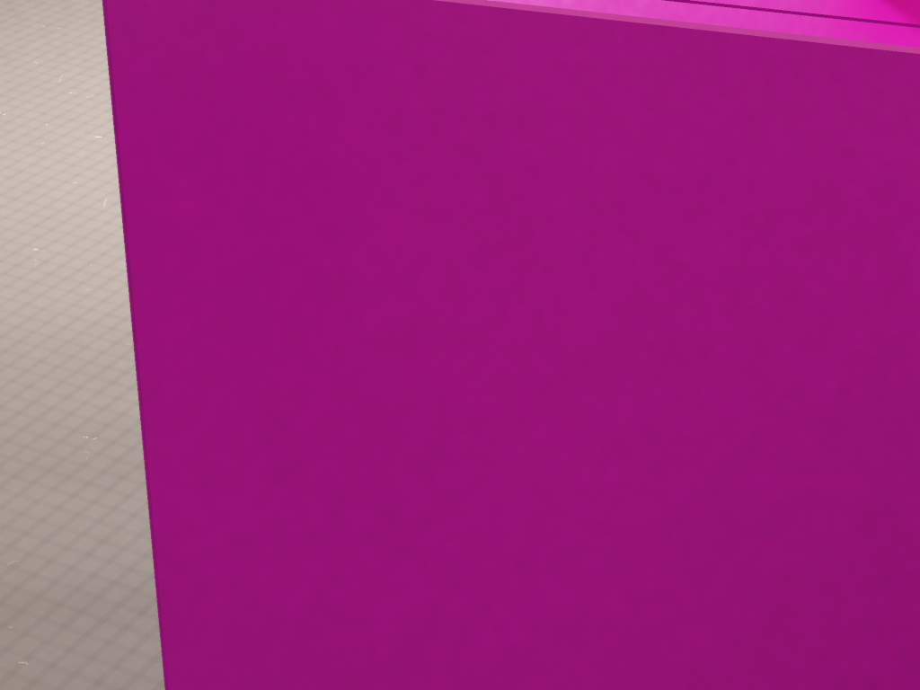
Which of these two is further from the camera: pixel 332,329, pixel 72,278?
=> pixel 72,278
What's the distance between pixel 245,127 and pixel 768,481?
=> 15.1 cm
Quick one: depth of pixel 748,358?
=> 45.1 cm
What depth would a depth sensor at the camera report for pixel 245,127?
=> 46.3 cm
What distance separates pixel 314,358 from the camera?
=> 48.9 cm
What's the length of the vector from pixel 355,514 to pixel 314,358?
=> 4.7 cm
How far off is pixel 355,514 from whoever took this picture?
=> 50.9 cm
